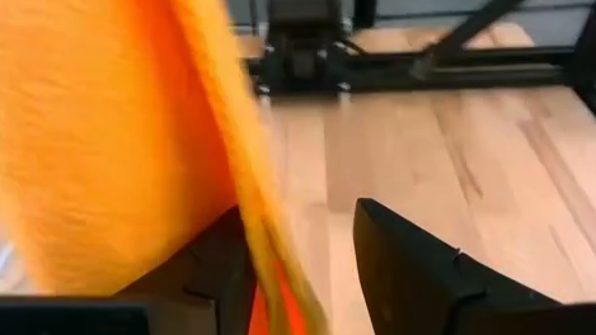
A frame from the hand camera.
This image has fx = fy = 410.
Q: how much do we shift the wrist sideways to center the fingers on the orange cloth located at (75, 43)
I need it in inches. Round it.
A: Left: 2 inches.
